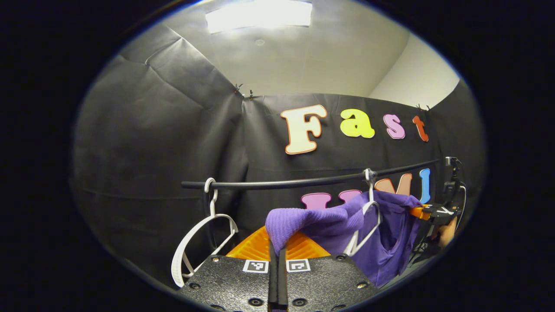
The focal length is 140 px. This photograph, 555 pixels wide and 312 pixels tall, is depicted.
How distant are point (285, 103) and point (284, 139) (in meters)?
0.300

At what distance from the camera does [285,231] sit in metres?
0.104

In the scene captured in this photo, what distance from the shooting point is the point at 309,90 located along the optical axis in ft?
6.236

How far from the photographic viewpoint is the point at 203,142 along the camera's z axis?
1.410 ft

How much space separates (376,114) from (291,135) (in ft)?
2.030

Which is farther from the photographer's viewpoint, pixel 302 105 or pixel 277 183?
pixel 302 105

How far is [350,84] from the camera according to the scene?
1.611 meters

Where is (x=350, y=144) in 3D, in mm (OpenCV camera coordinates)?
(389, -83, 657)

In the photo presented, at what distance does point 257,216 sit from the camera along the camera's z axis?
1.871ft

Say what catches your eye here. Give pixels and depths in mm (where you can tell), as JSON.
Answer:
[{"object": "purple ribbed garment", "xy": [329, 225], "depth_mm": 133}, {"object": "white hanger", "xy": [379, 216]}, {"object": "black rail", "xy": [303, 181], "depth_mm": 248}]

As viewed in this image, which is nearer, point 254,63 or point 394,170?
point 394,170

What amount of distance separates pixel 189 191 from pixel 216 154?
0.205 m

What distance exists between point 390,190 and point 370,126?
0.429 meters

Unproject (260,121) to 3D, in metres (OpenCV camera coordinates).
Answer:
(-0.098, -0.245, 0.789)

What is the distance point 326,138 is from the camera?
2.264 feet

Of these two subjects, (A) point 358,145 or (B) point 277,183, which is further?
(A) point 358,145

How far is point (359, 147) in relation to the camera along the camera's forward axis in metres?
0.642

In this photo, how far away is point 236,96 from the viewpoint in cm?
75.7
